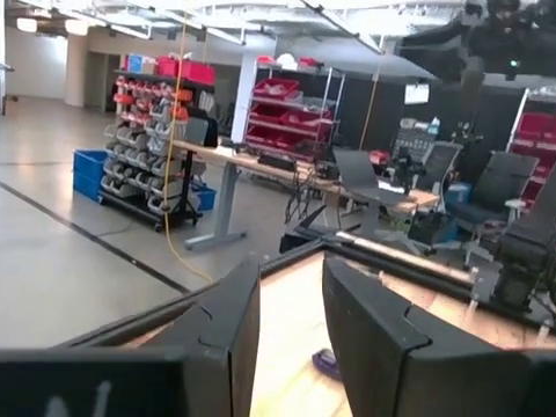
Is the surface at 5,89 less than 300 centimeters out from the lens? no
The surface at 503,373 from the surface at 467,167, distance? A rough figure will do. approx. 449 centimeters
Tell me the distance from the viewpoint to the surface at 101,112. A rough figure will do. approx. 567 centimeters
